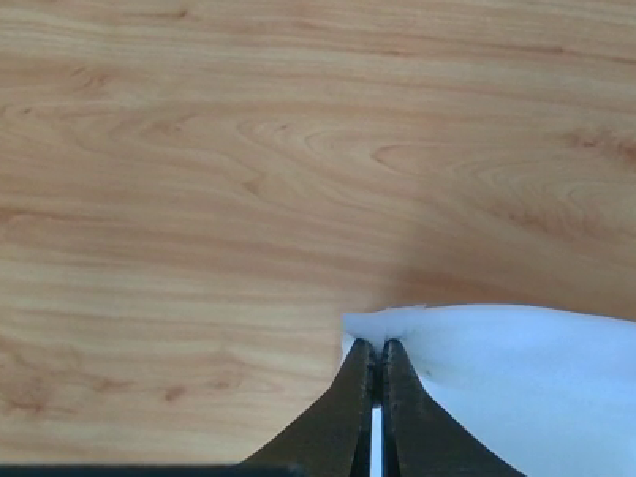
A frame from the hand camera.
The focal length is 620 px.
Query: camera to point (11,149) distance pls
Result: 0.305 m
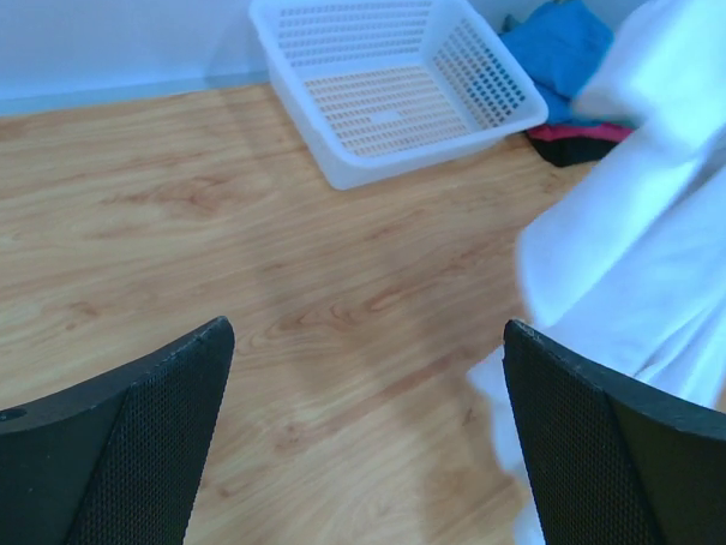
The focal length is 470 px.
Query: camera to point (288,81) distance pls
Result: 0.501 m
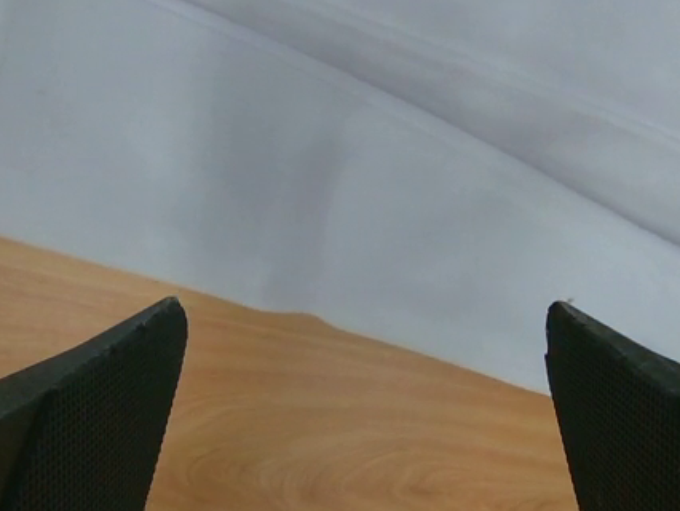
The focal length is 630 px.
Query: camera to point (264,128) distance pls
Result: 0.250 m
